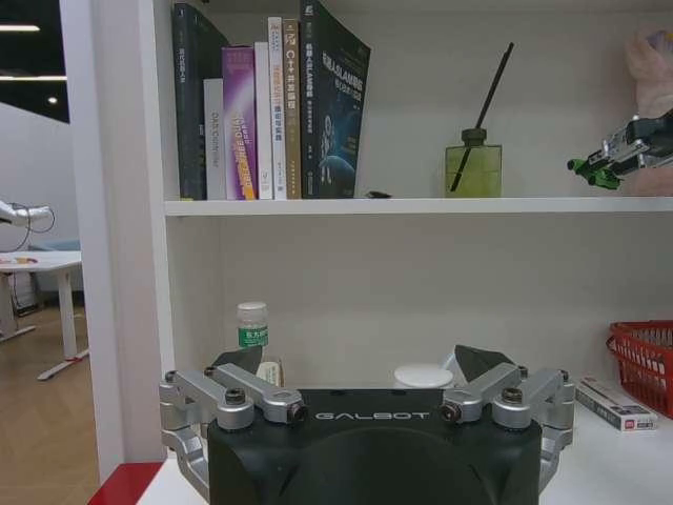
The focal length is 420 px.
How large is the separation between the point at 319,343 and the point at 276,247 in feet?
0.650

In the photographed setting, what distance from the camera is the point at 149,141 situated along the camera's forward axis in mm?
506

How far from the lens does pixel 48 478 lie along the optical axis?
171.5 cm

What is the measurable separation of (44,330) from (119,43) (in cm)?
391.7

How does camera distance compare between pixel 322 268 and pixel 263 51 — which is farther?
pixel 322 268

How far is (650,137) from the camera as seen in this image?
0.467 m

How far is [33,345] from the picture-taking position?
3353 mm

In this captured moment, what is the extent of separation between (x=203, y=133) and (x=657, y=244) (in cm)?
82.1

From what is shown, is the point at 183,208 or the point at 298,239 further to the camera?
the point at 298,239

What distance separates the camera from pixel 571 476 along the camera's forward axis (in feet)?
1.697

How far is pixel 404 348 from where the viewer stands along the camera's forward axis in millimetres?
789

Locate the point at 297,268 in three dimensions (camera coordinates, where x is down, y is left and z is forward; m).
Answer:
(0.018, 0.076, 0.770)

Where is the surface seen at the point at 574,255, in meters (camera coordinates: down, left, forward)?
(-0.007, -0.440, 0.769)

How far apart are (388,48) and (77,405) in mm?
2540

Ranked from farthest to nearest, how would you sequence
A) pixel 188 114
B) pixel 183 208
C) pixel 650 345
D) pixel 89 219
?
1. pixel 89 219
2. pixel 650 345
3. pixel 188 114
4. pixel 183 208

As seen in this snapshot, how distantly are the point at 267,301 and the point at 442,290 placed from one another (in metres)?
0.326

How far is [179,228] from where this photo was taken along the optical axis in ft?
1.856

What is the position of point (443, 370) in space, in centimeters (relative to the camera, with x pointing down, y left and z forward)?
(13.9, -13.1, 51.7)

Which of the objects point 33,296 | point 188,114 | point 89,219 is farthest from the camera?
point 33,296

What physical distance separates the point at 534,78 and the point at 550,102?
51 millimetres

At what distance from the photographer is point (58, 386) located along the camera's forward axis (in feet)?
8.469

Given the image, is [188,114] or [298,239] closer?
[188,114]

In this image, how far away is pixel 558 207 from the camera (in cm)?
51.6
